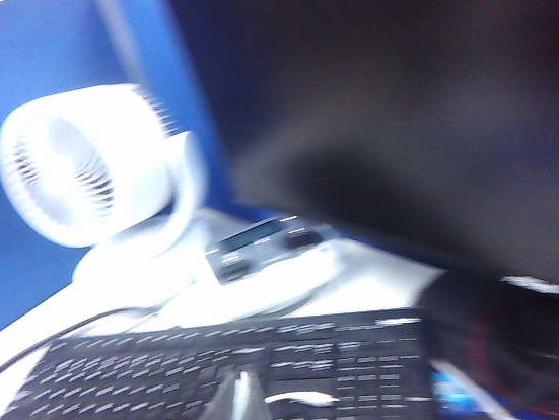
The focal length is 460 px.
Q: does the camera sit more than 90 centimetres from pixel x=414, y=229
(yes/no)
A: no
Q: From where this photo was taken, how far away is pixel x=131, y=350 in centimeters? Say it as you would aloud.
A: fifty-two centimetres
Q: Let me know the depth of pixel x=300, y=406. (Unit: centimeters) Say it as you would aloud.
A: forty-one centimetres
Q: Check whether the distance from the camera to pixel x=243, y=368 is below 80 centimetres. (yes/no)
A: yes
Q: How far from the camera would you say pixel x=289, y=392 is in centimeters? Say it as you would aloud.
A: forty-two centimetres
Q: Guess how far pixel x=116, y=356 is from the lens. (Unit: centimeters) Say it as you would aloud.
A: fifty-two centimetres
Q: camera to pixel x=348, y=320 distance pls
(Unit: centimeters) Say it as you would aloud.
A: forty-eight centimetres
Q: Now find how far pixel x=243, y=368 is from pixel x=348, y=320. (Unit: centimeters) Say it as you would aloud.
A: twelve centimetres
